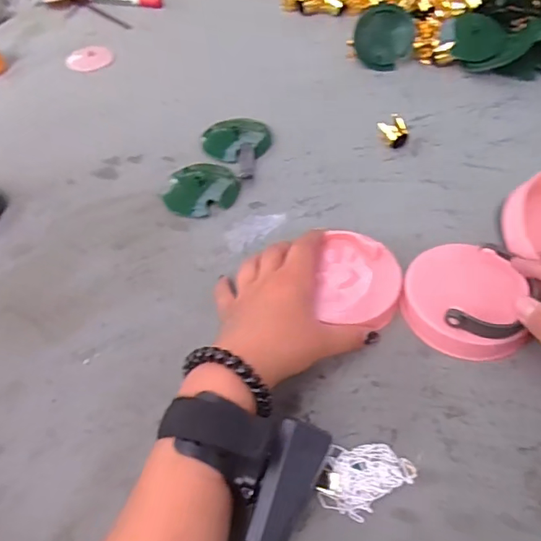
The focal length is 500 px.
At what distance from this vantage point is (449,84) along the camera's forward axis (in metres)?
0.586

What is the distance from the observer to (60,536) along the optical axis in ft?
0.977

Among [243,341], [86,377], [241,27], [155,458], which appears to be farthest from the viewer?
[241,27]

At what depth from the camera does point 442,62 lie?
599mm

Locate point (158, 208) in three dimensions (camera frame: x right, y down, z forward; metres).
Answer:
(-0.108, -0.059, 0.475)

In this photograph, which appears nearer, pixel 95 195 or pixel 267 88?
pixel 95 195

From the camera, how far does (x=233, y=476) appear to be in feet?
0.894

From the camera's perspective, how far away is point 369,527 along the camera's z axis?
0.292 meters

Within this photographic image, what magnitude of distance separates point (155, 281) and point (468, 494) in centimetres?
28.2

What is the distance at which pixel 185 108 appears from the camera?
0.594 metres

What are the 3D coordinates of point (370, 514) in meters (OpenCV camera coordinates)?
(0.060, 0.145, 0.295)

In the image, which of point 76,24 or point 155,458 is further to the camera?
point 76,24

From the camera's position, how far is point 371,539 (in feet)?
0.946

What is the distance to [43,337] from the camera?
39.2 cm

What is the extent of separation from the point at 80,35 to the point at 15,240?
1.241 feet

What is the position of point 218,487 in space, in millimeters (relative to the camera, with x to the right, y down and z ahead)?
(-28, 118, 269)

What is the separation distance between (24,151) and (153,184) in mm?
158

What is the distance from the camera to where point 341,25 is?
0.671 m

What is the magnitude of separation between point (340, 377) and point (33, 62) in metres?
0.592

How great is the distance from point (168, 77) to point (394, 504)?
1.813 ft

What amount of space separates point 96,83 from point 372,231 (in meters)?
0.405

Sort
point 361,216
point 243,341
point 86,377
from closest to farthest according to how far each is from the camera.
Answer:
1. point 243,341
2. point 86,377
3. point 361,216

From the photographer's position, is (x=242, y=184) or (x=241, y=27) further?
(x=241, y=27)
